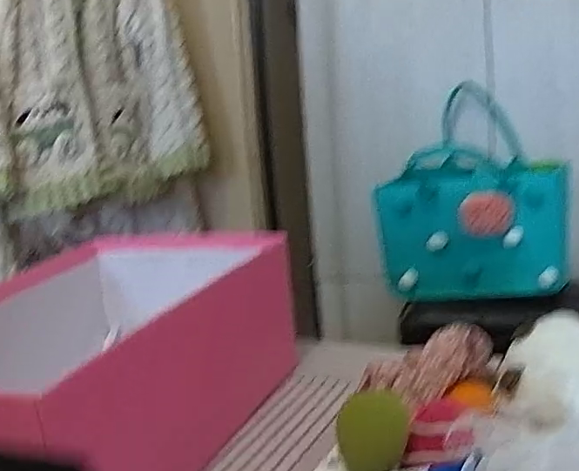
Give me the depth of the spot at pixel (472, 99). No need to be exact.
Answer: 1121 mm
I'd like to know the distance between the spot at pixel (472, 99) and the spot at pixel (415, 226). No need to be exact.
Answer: 282 mm
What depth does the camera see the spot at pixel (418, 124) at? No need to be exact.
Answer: 1168 mm
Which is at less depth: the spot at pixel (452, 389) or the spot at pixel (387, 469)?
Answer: The spot at pixel (387, 469)
